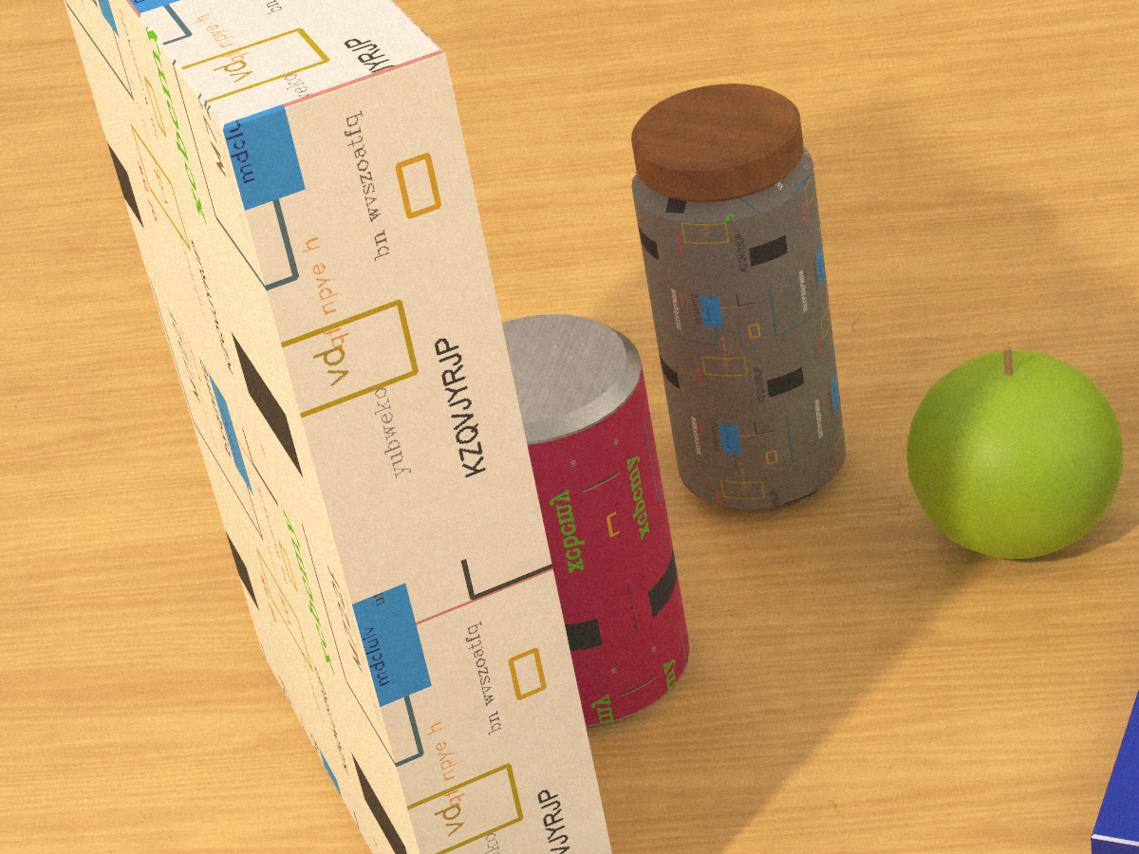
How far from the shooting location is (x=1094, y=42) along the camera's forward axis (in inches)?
43.46

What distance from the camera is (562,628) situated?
63.5 centimetres

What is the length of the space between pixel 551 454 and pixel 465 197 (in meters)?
0.171

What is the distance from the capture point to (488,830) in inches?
25.95

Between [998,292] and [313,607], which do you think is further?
[998,292]

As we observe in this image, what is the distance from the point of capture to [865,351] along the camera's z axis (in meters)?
0.934

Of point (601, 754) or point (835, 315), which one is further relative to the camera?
point (835, 315)

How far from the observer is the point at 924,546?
0.834 meters

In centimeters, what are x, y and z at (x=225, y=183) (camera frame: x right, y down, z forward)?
(-7.7, -5.5, 54.9)

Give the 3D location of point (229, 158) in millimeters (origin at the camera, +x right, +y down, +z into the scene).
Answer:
(-74, -58, 532)

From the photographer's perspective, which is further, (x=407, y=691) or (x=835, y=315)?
(x=835, y=315)

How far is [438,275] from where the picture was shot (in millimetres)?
566

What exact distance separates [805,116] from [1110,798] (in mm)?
467

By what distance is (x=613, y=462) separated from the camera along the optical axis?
28.72 inches

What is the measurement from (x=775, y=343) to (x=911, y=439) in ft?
0.182

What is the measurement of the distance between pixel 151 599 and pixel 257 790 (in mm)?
118

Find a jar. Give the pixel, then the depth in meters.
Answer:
[738, 295], 0.804 meters

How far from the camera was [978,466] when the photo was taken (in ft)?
2.568
